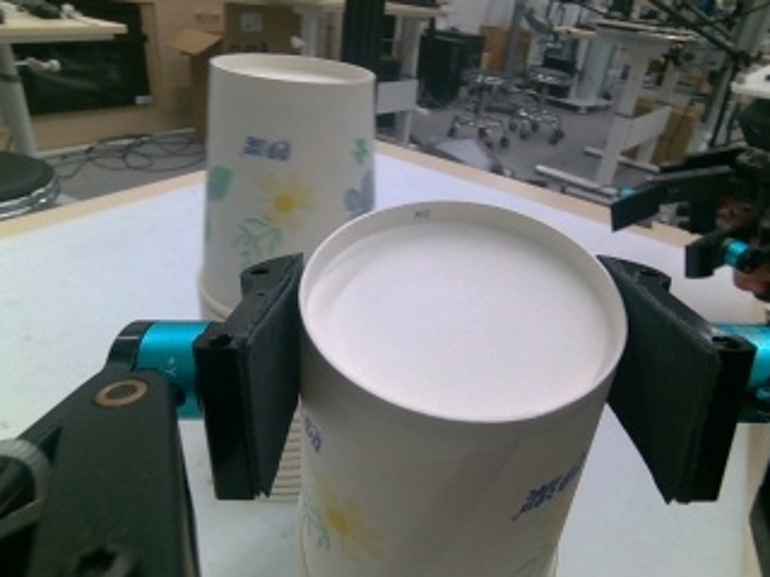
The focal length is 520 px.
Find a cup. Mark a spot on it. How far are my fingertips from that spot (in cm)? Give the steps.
Where the fingertips would meet: pixel (446, 322), depth ≈ 11.4 cm
Cup: pixel (460, 306), depth ≈ 9.5 cm
Ahead = object depth − fingertip depth = 9.5 − 11.4 = -1.9 cm
Right of the fingertips ≈ 0.1 cm
Down from the fingertips ≈ -0.4 cm
Total distance = √(ahead² + right² + down²) = √((-1.9)² + 0.1² + (-0.4)²) = 1.9 cm
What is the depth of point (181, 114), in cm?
273.7
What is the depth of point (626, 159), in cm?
326.2
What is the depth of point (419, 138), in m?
3.160
